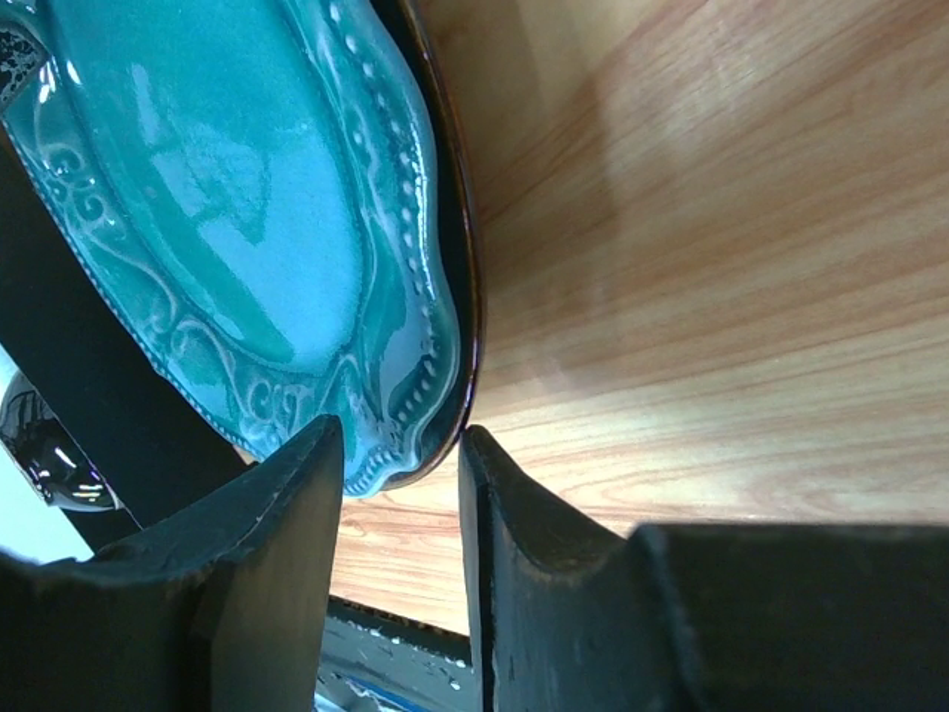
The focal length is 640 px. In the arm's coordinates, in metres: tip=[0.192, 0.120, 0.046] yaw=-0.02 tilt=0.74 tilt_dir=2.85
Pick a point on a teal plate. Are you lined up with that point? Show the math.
Teal plate: pixel (218, 126)
Going straight down, the gripper lands at: (406, 422)
Error right in the picture: about -0.076 m
Error up in the picture: about 0.049 m
Picture right, in the arm's axes = (cos(yaw), sin(yaw)) = (cos(-0.02), sin(-0.02)) = (1.000, -0.020)
Picture up, in the arm's axes = (-sin(yaw), cos(yaw)) = (0.020, 1.000)
Move = error right * picture right + error up * picture up = -0.076 * (1.000, -0.020) + 0.049 * (0.020, 1.000) = (-0.075, 0.051) m
New position = tip + move = (0.192, 0.120) + (-0.075, 0.051) = (0.117, 0.171) m
Distance to move = sqrt((-0.075)^2 + 0.051^2) = 0.091 m
Lined up (within 0.02 m)? 0.091 >= 0.02, so no
